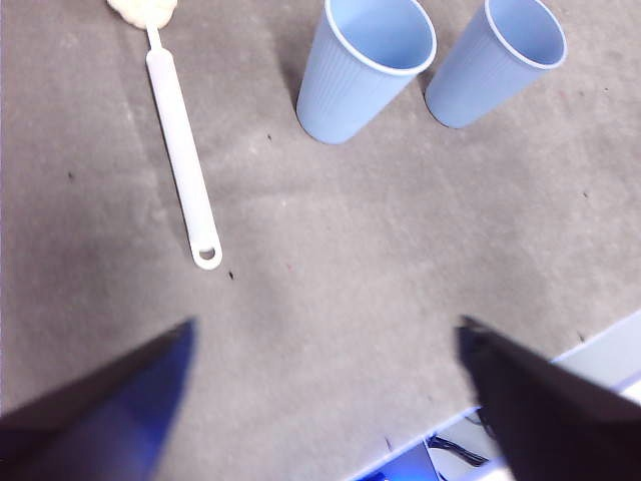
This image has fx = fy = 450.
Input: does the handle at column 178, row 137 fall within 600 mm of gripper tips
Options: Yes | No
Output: Yes
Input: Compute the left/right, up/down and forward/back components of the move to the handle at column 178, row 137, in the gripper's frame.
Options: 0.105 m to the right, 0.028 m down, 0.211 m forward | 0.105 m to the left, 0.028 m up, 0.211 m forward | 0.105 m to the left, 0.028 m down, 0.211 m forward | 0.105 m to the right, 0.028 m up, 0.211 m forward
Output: 0.105 m to the left, 0.028 m up, 0.211 m forward
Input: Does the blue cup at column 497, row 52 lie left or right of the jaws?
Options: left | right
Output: right
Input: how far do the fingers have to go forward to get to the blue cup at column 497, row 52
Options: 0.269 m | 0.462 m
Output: 0.269 m
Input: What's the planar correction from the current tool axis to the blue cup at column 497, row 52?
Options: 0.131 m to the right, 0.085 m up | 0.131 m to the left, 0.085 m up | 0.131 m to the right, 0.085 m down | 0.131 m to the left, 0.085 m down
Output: 0.131 m to the right, 0.085 m up
